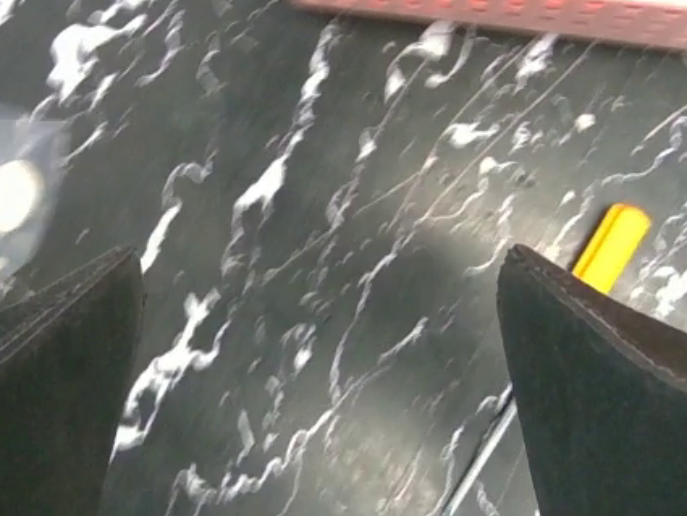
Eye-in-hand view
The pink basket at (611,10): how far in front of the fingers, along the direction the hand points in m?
0.136

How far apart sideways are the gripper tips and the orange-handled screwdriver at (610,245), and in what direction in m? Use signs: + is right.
+0.125

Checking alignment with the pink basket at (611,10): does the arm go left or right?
right

